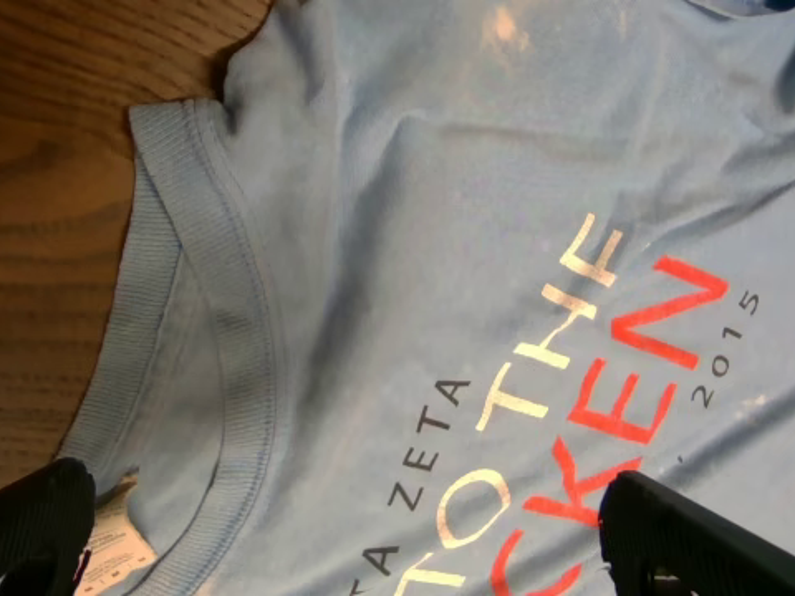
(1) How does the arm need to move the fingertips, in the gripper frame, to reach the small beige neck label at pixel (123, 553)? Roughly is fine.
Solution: 7cm left; 8cm down; 5cm forward
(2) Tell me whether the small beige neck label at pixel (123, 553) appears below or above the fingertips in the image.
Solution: below
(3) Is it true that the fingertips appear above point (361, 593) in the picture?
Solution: yes
